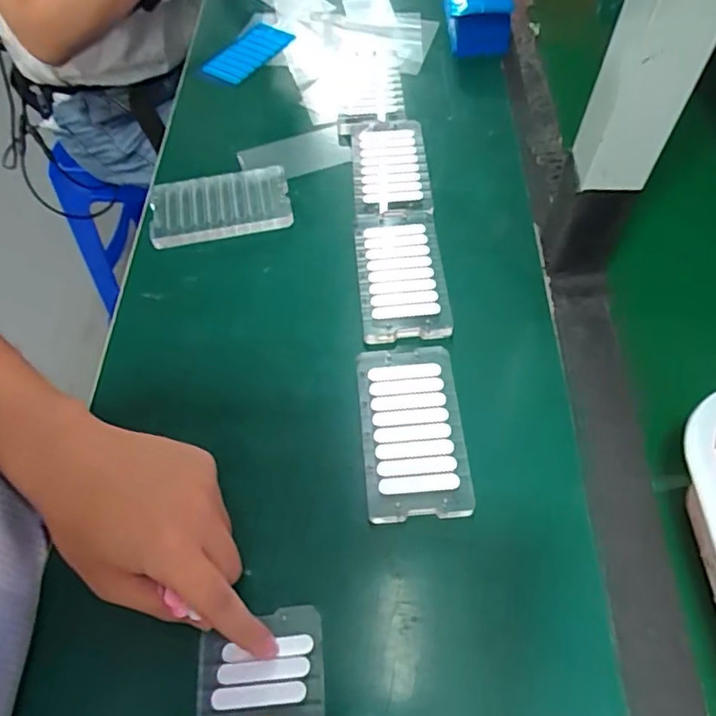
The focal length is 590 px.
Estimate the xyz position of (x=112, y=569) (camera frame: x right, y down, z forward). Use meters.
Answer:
(-0.130, 0.112, 0.314)

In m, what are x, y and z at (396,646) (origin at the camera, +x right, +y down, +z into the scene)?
(0.022, 0.169, 0.348)

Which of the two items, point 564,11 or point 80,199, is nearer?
point 564,11

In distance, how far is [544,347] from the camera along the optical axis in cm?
44.8

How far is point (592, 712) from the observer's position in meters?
0.323

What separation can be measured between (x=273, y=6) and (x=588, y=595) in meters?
0.692

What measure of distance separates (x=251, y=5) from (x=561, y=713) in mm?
769

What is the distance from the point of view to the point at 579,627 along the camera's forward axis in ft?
1.130

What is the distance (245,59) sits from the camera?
65.3 centimetres

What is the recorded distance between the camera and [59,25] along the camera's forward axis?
26.64 inches

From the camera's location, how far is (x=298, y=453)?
40.8 cm

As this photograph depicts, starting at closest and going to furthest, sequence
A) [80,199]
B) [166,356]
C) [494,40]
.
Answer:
1. [166,356]
2. [494,40]
3. [80,199]

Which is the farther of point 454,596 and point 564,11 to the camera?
point 564,11

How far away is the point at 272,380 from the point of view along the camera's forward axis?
43.6 cm

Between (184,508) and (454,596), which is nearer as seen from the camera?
(184,508)

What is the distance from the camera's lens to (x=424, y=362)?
43.0 cm

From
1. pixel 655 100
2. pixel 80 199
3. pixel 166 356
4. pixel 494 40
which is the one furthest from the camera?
pixel 80 199

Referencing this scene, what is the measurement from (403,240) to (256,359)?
6.13 inches

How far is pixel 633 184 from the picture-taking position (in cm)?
39.5

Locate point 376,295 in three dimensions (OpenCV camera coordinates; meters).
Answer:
(0.014, -0.049, 0.462)

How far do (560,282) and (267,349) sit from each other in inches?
9.31

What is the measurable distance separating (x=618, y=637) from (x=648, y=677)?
2.3 cm

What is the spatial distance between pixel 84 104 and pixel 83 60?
0.077 m
